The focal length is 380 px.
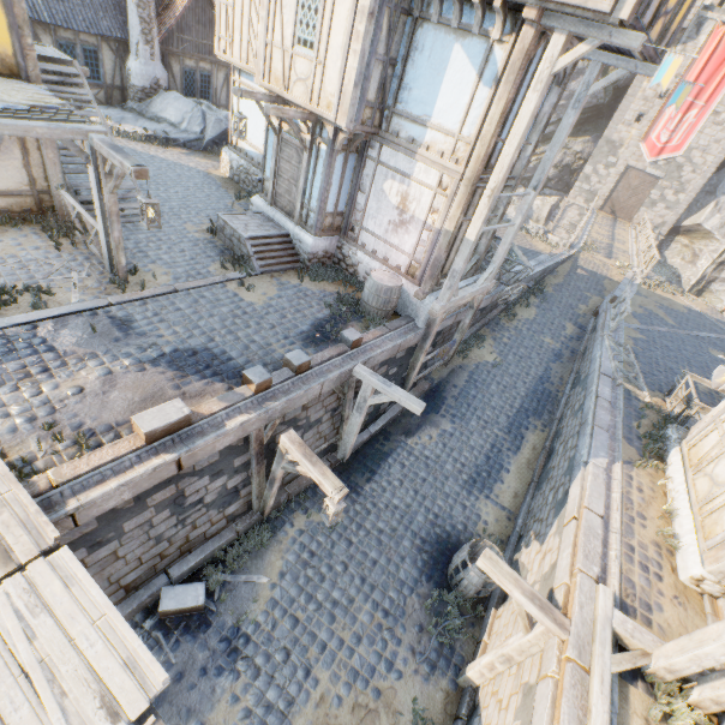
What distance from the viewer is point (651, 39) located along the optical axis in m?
7.41

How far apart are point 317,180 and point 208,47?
1575 cm

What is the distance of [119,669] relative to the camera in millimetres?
3827

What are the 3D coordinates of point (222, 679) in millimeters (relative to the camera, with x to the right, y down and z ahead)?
(-2430, 5530, 6633)

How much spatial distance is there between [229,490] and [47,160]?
355 inches

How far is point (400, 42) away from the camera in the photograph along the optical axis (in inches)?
351

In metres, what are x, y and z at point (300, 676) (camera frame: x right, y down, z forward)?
(-1.12, 5.73, 6.93)

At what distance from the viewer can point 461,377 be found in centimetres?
1398

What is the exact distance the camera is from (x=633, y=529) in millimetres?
7255

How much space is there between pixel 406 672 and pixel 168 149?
20579mm

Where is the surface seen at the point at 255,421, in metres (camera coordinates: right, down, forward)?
(-1.97, 1.10, 7.07)

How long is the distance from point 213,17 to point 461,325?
2009cm

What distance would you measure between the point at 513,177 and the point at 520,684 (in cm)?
1116

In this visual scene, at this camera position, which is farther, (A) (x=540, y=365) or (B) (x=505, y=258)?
(A) (x=540, y=365)

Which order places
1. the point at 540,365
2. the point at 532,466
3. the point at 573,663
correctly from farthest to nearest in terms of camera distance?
the point at 540,365, the point at 532,466, the point at 573,663

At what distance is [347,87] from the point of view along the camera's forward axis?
8940 millimetres

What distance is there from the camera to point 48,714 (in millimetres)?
3492

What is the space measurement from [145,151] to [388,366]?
46.7 feet

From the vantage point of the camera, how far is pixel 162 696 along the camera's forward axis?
248 inches

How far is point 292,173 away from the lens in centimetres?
1138

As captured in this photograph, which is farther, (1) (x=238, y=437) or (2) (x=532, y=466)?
(2) (x=532, y=466)

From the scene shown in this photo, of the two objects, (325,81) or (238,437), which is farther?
(325,81)

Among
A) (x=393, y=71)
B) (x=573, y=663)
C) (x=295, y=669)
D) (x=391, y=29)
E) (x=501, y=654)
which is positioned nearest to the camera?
(x=573, y=663)
